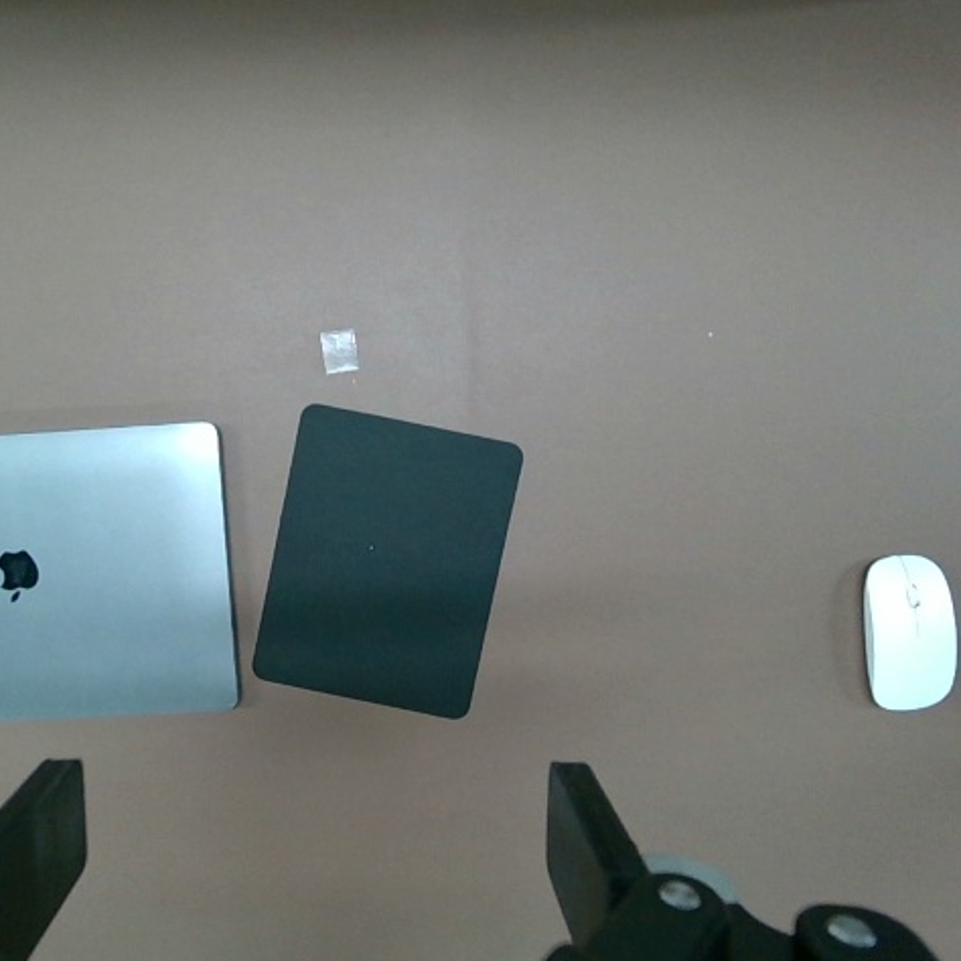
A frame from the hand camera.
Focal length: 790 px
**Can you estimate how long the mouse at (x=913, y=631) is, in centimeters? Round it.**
11

